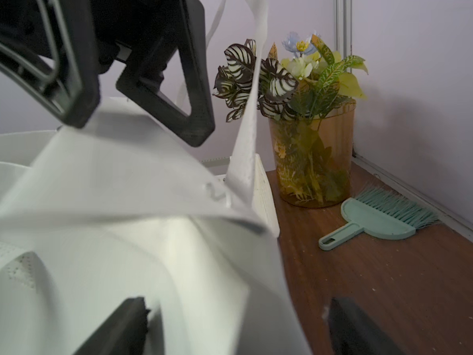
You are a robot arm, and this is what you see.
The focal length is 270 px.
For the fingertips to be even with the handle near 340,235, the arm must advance 27.8 centimeters.
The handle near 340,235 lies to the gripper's right.
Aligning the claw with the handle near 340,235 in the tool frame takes 18.4 centimeters right and 20.6 centimeters down.
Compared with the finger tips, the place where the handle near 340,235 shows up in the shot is higher.
